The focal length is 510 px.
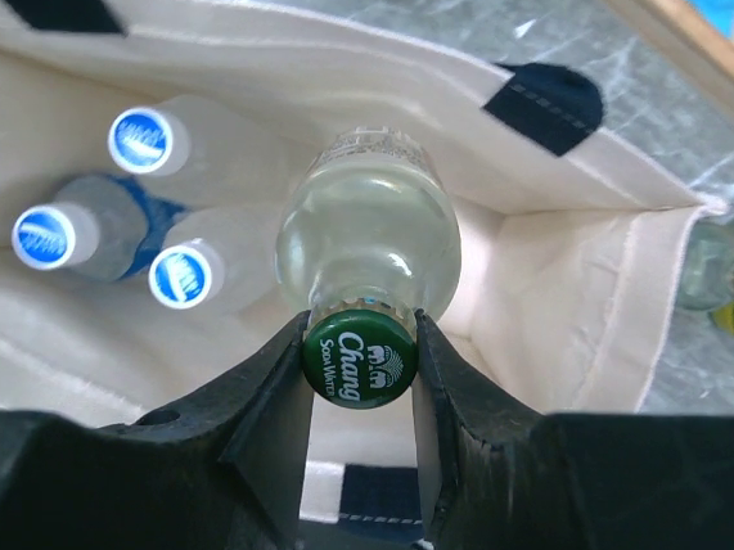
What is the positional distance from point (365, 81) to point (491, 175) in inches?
4.73

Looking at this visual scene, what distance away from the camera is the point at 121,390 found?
23.2 cm

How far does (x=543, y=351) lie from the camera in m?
0.257

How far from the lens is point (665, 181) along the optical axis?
0.616 feet

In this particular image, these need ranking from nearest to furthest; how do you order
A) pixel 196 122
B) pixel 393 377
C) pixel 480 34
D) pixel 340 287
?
1. pixel 393 377
2. pixel 340 287
3. pixel 196 122
4. pixel 480 34

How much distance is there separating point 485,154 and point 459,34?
197 millimetres

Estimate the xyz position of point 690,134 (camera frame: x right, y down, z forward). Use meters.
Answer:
(0.280, -0.122, 0.422)

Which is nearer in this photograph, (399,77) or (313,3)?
(399,77)

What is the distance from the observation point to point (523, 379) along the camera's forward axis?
0.268m

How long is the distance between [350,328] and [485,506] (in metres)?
0.089

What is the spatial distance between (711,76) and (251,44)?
0.374 metres

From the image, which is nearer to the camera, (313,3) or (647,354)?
(647,354)

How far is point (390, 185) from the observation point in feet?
0.555

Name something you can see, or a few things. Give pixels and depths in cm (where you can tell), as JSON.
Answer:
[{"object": "canvas bag", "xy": [571, 264], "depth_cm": 25.3}, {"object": "glass bottle", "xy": [369, 230]}]

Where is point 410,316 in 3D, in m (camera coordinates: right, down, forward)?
(0.012, 0.011, 0.136)

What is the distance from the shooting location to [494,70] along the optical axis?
0.179 metres

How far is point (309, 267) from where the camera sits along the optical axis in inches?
6.67

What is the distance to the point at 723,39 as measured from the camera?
36.2cm
